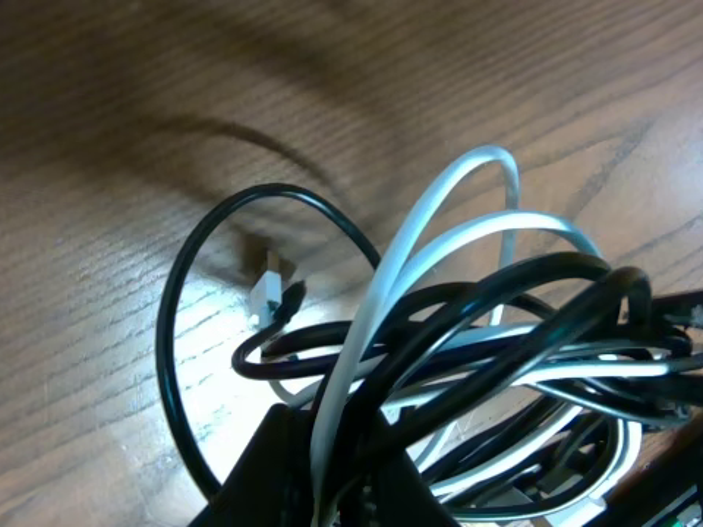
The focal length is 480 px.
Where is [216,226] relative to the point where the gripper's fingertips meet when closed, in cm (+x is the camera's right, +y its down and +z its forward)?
(-4.3, -4.7, 7.3)

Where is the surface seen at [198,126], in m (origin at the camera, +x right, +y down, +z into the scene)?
(-0.052, -0.047, 0.160)

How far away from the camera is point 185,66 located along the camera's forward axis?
0.505 feet

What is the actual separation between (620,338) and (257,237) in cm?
12.4

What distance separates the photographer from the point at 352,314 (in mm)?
199

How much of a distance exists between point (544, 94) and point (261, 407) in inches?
7.02

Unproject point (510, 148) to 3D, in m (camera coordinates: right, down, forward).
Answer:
(0.068, -0.049, 0.207)

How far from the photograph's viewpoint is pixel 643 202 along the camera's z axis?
244mm

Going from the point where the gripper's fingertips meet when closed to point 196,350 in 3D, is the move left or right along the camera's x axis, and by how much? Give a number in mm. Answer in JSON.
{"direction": "left", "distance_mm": 53}

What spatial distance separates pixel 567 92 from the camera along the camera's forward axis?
0.211 m

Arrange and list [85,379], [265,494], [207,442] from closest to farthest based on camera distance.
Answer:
[265,494] < [85,379] < [207,442]

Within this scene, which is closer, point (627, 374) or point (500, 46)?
point (627, 374)

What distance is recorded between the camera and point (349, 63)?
17.4cm

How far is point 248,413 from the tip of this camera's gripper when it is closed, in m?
0.107

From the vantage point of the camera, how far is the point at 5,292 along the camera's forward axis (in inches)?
5.89

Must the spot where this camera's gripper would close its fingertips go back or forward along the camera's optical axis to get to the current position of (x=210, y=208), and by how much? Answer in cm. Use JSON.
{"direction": "forward", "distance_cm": 7.3}

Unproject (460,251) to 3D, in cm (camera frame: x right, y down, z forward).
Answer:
(4.6, -0.5, 20.7)

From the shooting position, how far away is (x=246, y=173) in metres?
0.169

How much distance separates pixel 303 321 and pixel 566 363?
11.8 centimetres

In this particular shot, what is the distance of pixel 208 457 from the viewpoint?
0.625ft

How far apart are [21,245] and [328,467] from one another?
0.131 m

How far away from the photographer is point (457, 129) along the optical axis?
19.6 cm

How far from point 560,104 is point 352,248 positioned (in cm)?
11.3

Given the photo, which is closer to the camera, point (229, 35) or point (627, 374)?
point (627, 374)

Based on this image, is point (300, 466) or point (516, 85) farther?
point (516, 85)

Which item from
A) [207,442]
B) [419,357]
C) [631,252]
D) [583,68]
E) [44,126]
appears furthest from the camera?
[631,252]

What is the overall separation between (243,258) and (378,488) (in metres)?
0.126
